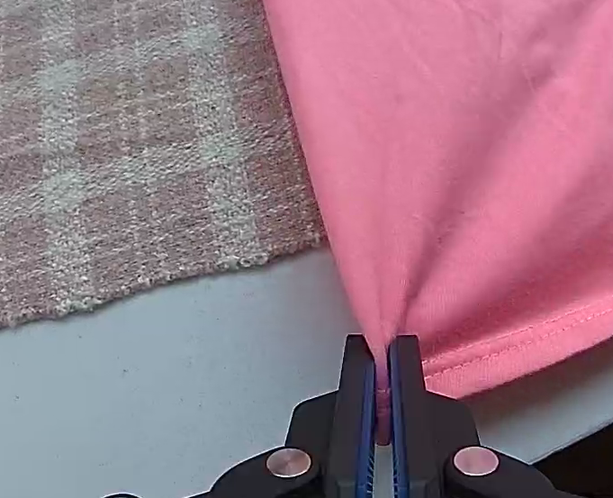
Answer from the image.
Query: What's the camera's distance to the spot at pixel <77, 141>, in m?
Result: It's roughly 0.196 metres from the lens.
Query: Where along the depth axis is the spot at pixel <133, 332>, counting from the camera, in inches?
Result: 7.3 inches from the camera.
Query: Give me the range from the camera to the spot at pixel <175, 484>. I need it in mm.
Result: About 173 millimetres.
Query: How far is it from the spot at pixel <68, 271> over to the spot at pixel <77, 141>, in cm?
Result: It comes to 4.9 centimetres.
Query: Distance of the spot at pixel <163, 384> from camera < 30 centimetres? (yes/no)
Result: Yes.
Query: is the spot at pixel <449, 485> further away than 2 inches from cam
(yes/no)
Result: Yes.
